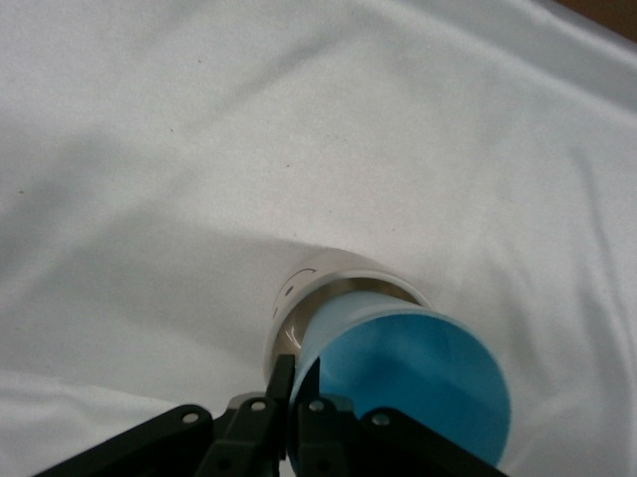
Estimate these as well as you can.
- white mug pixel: <299, 293>
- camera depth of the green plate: not in this picture
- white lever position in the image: white lever not found
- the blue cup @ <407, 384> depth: 0.19 m
